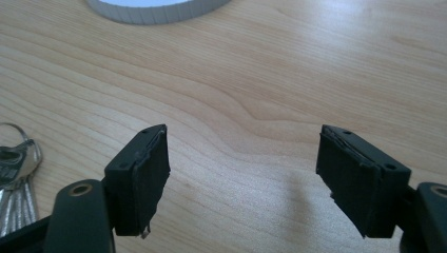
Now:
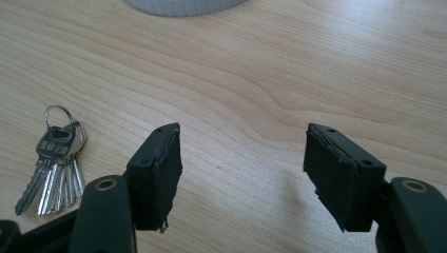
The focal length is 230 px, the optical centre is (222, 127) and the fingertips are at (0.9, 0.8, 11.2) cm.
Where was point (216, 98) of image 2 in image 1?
[185, 110]
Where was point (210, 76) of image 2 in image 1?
[179, 86]
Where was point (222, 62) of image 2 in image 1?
[193, 72]
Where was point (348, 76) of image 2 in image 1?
[320, 84]
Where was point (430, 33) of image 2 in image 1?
[397, 39]
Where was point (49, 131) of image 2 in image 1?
out of view
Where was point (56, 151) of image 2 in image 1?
[3, 174]
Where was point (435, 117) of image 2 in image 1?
[405, 124]
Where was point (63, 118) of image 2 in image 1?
[16, 136]
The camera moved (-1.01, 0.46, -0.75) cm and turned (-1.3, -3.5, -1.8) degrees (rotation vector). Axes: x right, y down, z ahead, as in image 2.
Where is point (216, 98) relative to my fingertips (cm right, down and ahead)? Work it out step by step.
Same point in image 1: (185, 110)
Lens distortion: small
With the camera's turn undone = (185, 110) rotated by (1.3, 3.5, 1.8) degrees = (200, 104)
Parallax in x = 200 − 216 = -16 px
Pixels from centre = 200 − 222 = -22 px
Depth = (focal length × move right − pixels from centre × move ahead) ÷ parallax = (230 × (-1.01) − (-22) × (-0.75)) ÷ (-16) = (-232.3 − 16.5) ÷ (-16) = -248.8 ÷ (-16) = 15.6 cm
Right of the camera = (x − centre x) × depth ÷ focal length = (216 − 222) × 15.6 ÷ 230 = -0.4 cm
Down from the camera = (y − centre y) × depth ÷ focal length = (98 − 127) × 15.6 ÷ 230 = -2.0 cm
Offset = (right, down, depth) − fingertips = (-0.4, -2.0, 15.6) − (0.9, 0.8, 11.2) = (-1.3, -2.8, 4.4) cm
Between the fingers? no
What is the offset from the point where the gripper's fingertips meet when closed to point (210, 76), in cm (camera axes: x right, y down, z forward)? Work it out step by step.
Same point in image 1: (179, 86)
Lens distortion: small
With the camera's turn undone = (179, 86) rotated by (1.3, 3.5, 1.8) degrees = (195, 80)
Parallax in x = 195 − 210 = -15 px
Pixels from centre = 195 − 222 = -27 px
Depth = (focal length × move right − pixels from centre × move ahead) ÷ parallax = (230 × (-1.01) − (-27) × (-0.75)) ÷ (-15) = (-232.3 − 20.25) ÷ (-15) = -252.55 ÷ (-15) = 16.8 cm
Right of the camera = (x − centre x) × depth ÷ focal length = (210 − 222) × 16.8 ÷ 230 = -0.9 cm
Down from the camera = (y − centre y) × depth ÷ focal length = (76 − 127) × 16.8 ÷ 230 = -3.7 cm
Offset = (right, down, depth) − fingertips = (-0.9, -3.7, 16.8) − (0.9, 0.8, 11.2) = (-1.8, -4.5, 5.6) cm
Between the fingers? no
